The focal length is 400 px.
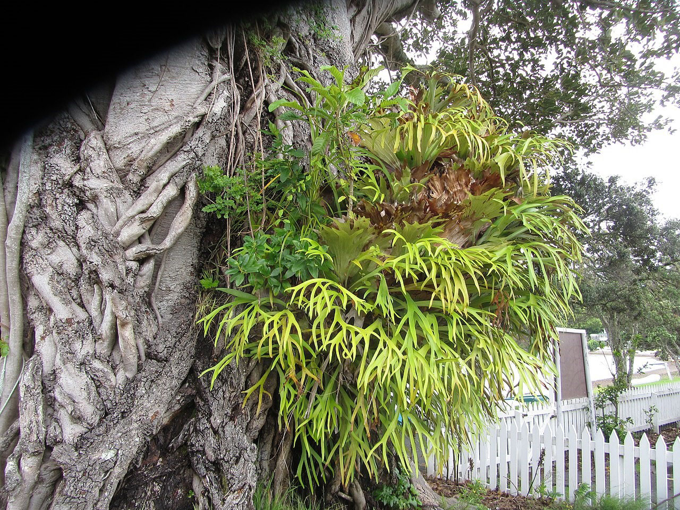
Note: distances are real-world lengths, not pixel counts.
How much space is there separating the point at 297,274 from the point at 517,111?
4.79 metres

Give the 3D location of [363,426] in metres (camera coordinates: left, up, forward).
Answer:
(-0.10, -0.77, 1.77)

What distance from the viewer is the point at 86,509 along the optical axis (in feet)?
4.60

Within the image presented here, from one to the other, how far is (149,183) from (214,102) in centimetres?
54

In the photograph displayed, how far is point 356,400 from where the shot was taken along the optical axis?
179cm

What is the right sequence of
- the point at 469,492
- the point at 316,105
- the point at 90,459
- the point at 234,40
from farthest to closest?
the point at 469,492 > the point at 234,40 > the point at 316,105 > the point at 90,459

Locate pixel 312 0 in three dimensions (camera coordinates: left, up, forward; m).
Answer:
(0.19, 1.74, 2.69)

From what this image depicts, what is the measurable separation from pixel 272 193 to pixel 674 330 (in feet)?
43.0

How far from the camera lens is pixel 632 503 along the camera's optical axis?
2719mm

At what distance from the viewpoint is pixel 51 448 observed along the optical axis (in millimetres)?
1464

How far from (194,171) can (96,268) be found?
619 mm

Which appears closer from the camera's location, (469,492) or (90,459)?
(90,459)

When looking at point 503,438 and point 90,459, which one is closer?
point 90,459

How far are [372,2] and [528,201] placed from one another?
2.80 metres

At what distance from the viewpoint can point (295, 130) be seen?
2.44m

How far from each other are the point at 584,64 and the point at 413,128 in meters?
4.49

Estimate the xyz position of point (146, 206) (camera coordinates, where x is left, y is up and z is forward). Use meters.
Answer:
(0.86, 0.21, 1.76)

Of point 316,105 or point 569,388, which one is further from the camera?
point 569,388

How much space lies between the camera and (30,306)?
1.57m

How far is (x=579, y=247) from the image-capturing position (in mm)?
2025

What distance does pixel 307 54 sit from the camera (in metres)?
2.70

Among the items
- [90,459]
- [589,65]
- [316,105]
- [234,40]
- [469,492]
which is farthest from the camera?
[589,65]

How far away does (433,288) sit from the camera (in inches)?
71.0
